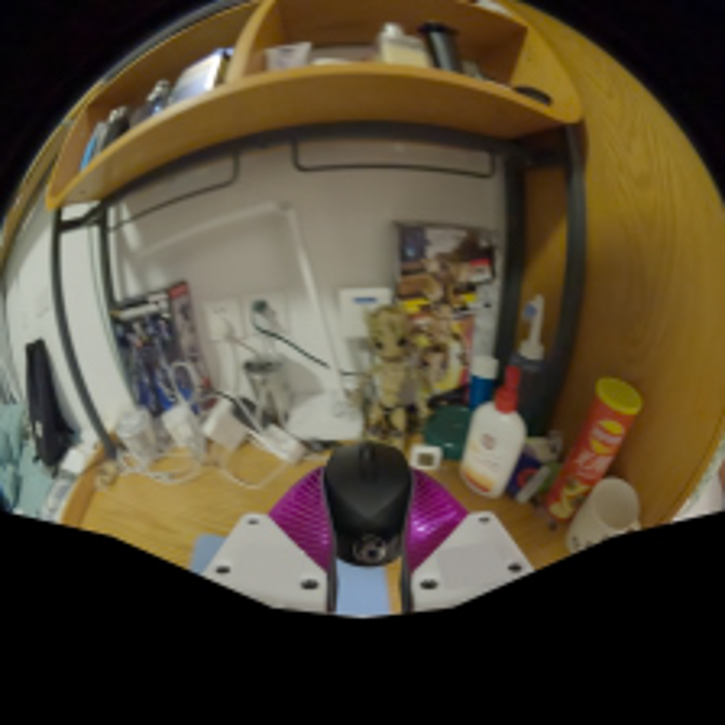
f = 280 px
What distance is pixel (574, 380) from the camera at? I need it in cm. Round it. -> 36 centimeters.
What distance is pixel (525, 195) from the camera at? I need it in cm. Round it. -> 41 centimeters.
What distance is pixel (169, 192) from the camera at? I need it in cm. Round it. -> 39 centimeters.
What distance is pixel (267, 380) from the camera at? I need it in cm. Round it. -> 48 centimeters.
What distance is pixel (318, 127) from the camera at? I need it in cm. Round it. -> 28 centimeters.
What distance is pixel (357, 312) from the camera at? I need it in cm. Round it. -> 49 centimeters.
